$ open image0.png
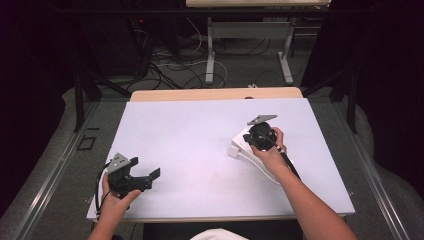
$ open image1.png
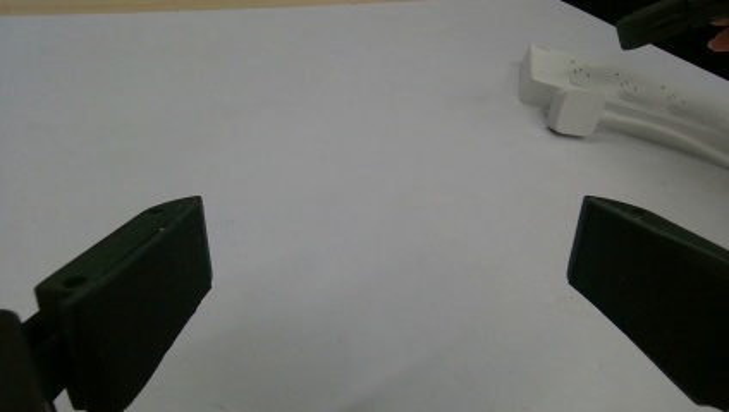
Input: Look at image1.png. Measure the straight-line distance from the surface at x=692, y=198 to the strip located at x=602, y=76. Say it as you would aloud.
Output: One hundred thirty-nine millimetres
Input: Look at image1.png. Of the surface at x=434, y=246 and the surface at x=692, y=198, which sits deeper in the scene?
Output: The surface at x=692, y=198
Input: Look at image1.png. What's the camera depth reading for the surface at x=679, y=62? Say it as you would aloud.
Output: Five hundred five millimetres
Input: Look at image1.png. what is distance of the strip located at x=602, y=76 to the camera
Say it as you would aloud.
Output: Three hundred fifty-three millimetres
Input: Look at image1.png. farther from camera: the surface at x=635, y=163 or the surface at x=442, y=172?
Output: The surface at x=635, y=163
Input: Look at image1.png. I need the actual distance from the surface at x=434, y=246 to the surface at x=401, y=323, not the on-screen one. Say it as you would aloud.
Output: Fifty-two millimetres
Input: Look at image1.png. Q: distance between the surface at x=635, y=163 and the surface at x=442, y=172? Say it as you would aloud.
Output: One hundred seventy-eight millimetres
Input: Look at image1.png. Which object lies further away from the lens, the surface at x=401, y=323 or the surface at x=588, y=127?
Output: The surface at x=588, y=127
